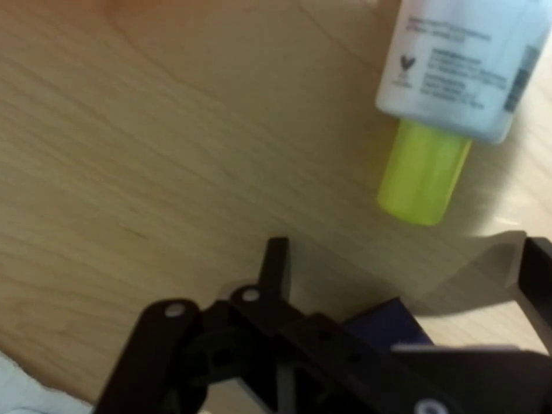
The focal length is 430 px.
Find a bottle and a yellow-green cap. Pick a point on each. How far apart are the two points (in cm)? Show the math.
Bottle: at (466, 47), depth ≈ 10.8 cm
Yellow-green cap: at (430, 150), depth ≈ 11.9 cm
Gap in the image plane ≈ 2.5 cm
Depth gap = 11.9 - 10.8 = 1.1 cm
Straight-line distance = sqrt(gap in the image plane^2 + depth gap^2) = sqrt(2.5^2 + 1.1^2) = 2.7 cm
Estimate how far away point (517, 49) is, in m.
0.11
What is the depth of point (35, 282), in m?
0.16
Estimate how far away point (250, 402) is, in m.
0.19
